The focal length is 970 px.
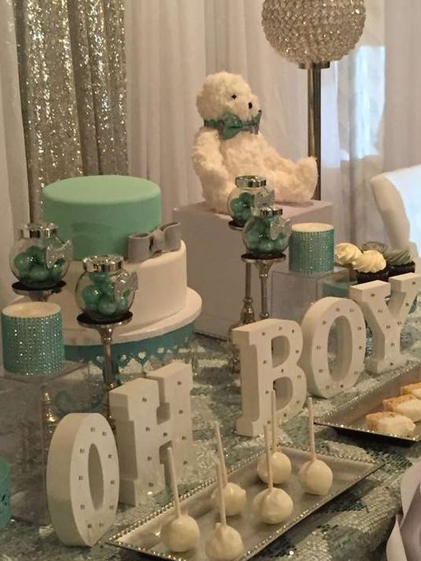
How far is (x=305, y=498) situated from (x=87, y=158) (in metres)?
1.13

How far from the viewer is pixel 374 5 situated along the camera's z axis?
2.79m

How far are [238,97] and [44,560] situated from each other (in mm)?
876

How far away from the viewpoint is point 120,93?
2.00 m

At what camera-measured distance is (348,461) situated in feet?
3.42

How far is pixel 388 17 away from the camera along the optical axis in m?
2.91

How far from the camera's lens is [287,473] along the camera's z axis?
1.02 m

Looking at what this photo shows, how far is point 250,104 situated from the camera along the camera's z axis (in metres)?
1.57

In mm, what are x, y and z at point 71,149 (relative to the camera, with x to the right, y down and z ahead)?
(-273, -256, 1907)

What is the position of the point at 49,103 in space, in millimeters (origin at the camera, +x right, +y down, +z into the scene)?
(-308, -340, 1867)

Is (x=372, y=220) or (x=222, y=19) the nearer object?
(x=222, y=19)

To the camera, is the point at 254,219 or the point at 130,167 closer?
the point at 254,219

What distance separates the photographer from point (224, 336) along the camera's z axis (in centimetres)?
150

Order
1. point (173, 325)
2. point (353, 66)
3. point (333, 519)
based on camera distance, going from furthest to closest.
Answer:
1. point (353, 66)
2. point (173, 325)
3. point (333, 519)

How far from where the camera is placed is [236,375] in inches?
53.4

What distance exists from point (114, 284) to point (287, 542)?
0.32m

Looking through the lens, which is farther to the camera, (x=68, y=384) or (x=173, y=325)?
(x=173, y=325)

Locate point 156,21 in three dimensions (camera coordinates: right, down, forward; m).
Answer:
(-0.12, -0.56, 2.09)

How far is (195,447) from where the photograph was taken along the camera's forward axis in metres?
1.14

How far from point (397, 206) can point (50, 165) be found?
28.3 inches

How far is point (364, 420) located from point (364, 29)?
6.17ft

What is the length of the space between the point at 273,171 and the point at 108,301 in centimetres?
62

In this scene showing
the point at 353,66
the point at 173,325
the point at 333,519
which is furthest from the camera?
the point at 353,66
